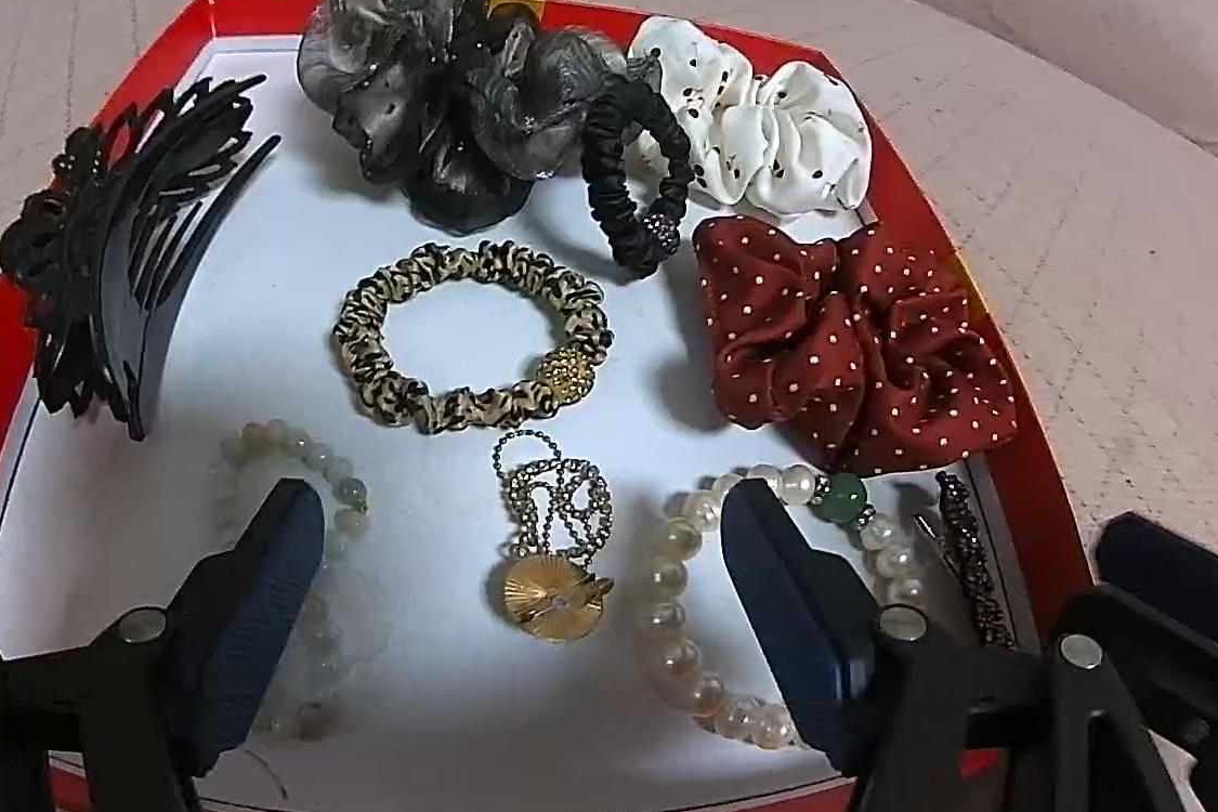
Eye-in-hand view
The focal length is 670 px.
From this photo, how wide is the leopard scrunchie seen at column 394, row 398? 65 mm
Which of the red-rimmed tray and the white scrunchie seen at column 785, row 144 is at the greater distance from the camera? The white scrunchie
